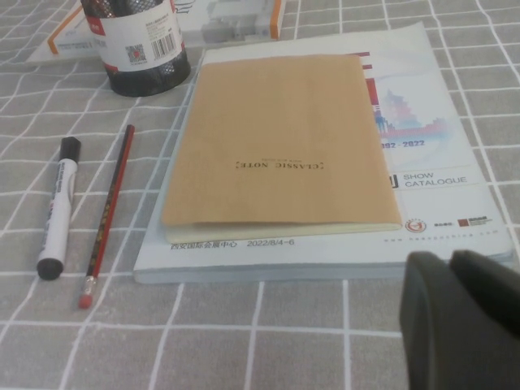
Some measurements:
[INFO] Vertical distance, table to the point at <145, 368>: 0 mm
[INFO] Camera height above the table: 226 mm
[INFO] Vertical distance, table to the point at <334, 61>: 23 mm
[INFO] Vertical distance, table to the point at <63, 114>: 0 mm
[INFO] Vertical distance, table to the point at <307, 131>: 25 mm
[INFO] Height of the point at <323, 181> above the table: 23 mm
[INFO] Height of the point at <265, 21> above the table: 20 mm
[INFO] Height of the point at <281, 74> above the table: 25 mm
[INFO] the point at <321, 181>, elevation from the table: 23 mm
